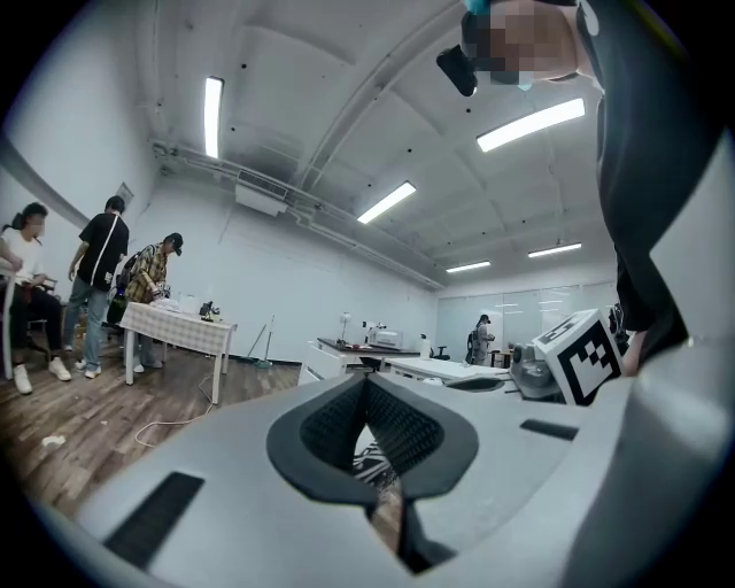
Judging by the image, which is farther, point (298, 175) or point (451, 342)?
point (451, 342)

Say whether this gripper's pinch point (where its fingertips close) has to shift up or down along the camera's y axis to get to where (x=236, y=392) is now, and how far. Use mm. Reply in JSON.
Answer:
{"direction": "down", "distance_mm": 1120}

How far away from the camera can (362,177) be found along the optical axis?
3.010 m

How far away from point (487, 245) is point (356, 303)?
13.527 feet

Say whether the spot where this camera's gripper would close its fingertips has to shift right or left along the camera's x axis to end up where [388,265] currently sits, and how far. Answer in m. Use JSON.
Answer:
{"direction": "right", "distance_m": 0.491}

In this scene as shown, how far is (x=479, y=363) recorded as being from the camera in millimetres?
3520

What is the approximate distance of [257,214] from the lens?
3021 mm

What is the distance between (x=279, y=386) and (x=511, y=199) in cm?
566.2

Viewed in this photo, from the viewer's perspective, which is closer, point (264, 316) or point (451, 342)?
point (264, 316)

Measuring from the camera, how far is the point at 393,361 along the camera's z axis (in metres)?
1.366

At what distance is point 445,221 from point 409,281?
2359 millimetres

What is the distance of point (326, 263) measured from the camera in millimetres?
3968

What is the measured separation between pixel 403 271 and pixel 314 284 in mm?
2725

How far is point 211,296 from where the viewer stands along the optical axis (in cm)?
246.5

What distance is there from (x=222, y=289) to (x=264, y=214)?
1785 millimetres

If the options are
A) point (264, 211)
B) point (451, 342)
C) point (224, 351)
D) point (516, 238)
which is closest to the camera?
point (224, 351)

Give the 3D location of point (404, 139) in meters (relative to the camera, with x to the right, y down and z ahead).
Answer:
(0.536, -2.474, 2.158)

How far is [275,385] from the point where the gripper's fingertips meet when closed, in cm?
275.3

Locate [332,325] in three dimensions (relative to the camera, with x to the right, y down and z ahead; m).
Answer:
(-0.919, 0.760, 3.940)

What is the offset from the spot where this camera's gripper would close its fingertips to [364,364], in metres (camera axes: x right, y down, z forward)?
(-0.145, 1.410, 3.240)

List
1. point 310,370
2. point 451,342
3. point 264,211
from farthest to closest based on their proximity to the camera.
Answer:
point 451,342 → point 264,211 → point 310,370

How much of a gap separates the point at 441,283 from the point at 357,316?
149.66 inches

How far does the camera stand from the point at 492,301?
186.90 inches

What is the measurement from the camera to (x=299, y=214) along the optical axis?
305.8cm

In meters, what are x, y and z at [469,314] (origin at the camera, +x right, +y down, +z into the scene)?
(3.262, 0.686, 5.220)

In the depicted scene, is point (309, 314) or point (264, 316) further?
point (309, 314)

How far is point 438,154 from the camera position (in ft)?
7.639
